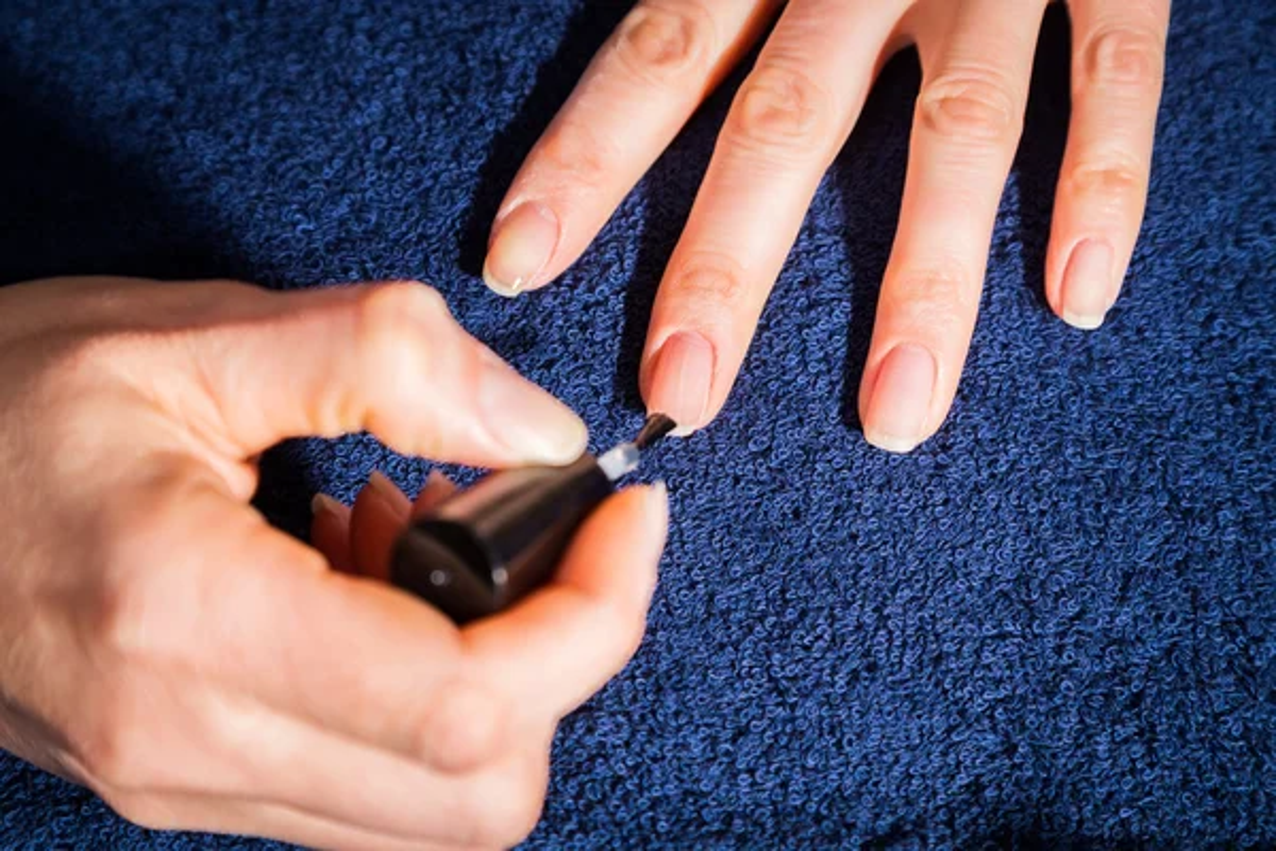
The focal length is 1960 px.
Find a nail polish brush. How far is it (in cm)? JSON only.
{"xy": [509, 530], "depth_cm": 30.0}
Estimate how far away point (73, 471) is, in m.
0.305
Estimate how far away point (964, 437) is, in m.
0.395
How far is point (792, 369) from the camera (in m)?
0.402
